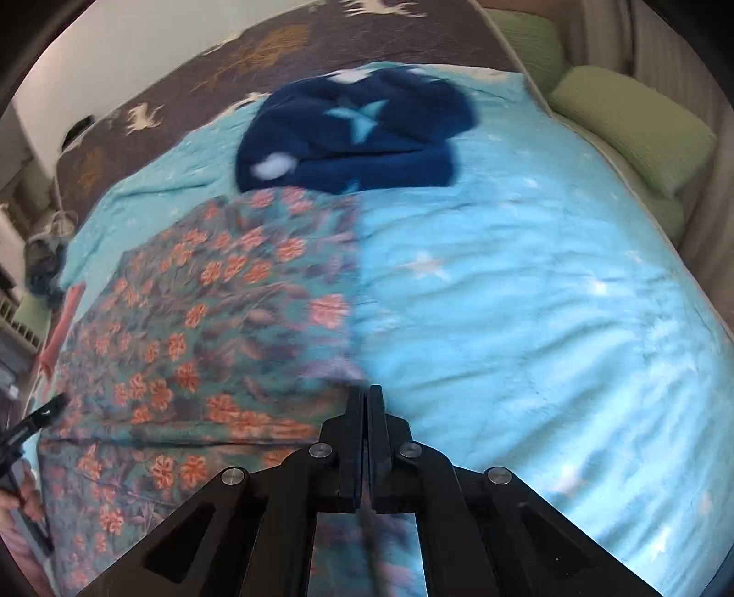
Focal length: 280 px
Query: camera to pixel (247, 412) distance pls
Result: 10.4 cm
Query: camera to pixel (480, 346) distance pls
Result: 12.8 cm
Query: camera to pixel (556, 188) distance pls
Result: 22.6 cm
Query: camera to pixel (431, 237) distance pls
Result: 17.4 cm
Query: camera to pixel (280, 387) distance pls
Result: 10.7 cm
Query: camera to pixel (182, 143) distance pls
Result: 53.0 cm
